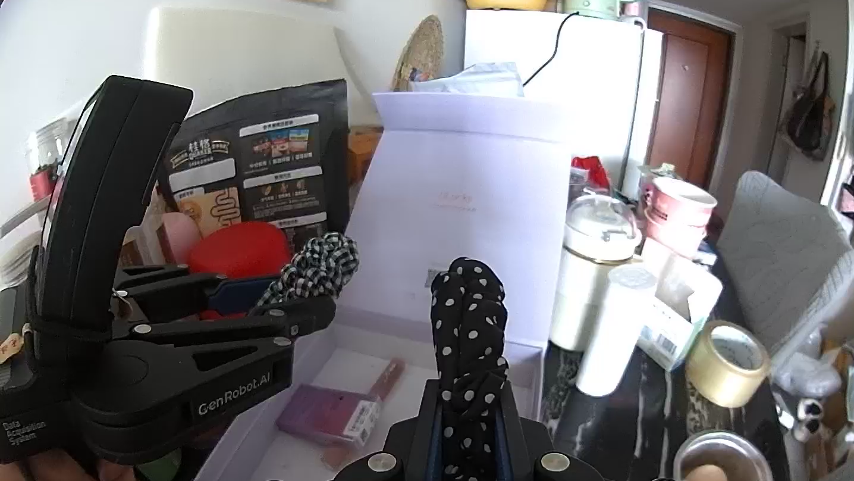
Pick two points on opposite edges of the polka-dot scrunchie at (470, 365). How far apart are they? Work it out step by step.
Actual span ≈ 1.9 cm
Edges: (437, 392), (500, 389)
Apparent span = √((500 − 437)² + (392 − 389)²) = 63 px
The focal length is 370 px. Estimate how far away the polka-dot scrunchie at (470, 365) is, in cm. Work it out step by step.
Distance from the camera = focal length × actual span ÷ apparent span = 370 × 1.9 ÷ 63 = 11.2 cm
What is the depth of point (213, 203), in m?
0.308
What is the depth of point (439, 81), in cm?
50.3
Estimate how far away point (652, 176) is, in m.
0.610
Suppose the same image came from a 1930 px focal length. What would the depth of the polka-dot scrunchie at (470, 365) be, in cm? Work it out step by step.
Distance from the camera = focal length × actual span ÷ apparent span = 1930 × 1.9 ÷ 63 = 58.2 cm
